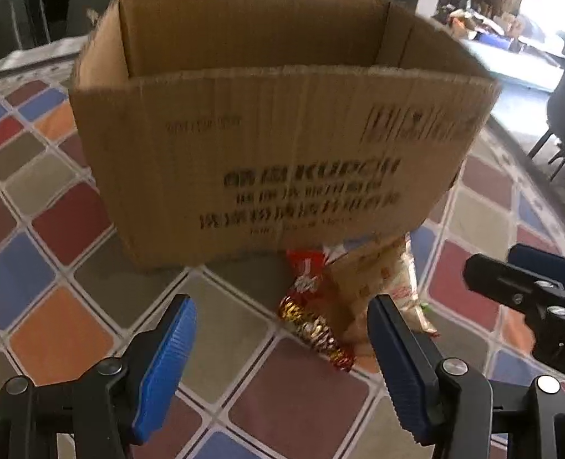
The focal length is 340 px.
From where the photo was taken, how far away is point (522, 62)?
1.972 metres

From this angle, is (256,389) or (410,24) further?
(410,24)

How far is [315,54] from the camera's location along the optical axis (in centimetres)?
26.7

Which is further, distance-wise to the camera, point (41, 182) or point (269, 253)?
point (41, 182)

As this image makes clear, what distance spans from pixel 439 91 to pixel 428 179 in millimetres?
76

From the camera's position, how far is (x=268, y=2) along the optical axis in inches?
8.65

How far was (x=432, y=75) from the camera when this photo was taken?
0.466 feet

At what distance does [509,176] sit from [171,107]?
38.7 cm

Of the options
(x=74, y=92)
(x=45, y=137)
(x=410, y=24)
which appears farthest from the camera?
(x=45, y=137)

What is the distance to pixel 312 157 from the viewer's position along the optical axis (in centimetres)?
17.1

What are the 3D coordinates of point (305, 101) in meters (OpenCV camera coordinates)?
(0.010, -0.055, 0.141)

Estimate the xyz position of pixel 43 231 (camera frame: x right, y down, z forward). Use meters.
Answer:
(-0.203, 0.005, 0.239)

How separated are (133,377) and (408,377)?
6.8 cm

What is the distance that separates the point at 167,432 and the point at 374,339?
0.472 feet

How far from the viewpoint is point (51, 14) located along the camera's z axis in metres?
2.221

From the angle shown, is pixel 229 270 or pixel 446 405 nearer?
pixel 446 405

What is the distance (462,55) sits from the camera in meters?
0.185

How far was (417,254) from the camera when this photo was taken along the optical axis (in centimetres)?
26.4

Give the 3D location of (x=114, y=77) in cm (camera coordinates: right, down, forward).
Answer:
(-11.1, -9.8, 18.8)

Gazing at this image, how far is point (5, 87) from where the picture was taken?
383 mm

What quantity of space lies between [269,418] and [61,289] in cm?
17.2

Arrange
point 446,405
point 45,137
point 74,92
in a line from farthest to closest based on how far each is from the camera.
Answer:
point 45,137, point 74,92, point 446,405

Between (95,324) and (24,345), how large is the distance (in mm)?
62
